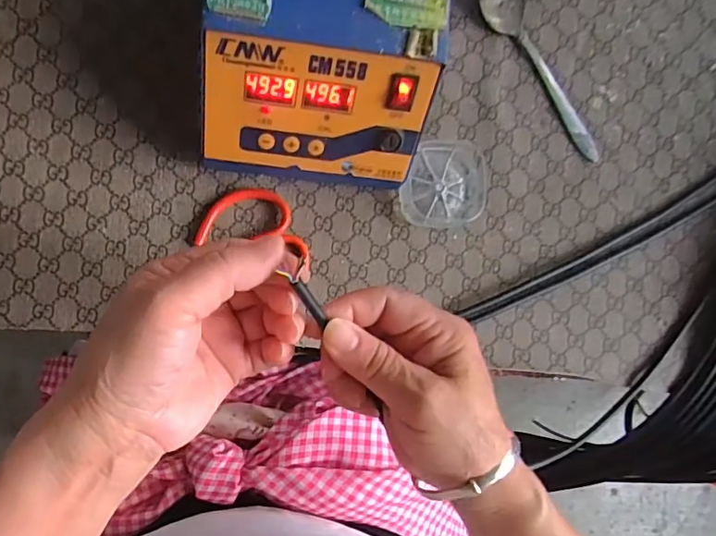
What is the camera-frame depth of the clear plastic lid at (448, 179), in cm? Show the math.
Edges: (399, 188), (488, 188)
Actual span across the line of sight ≈ 6.5 cm
Span in pixels = 488 − 399 = 89 px
Focal length ≈ 530 px
Depth = focal length × actual span ÷ span in pixels = 530 × 6.5 ÷ 89 = 38.7 cm
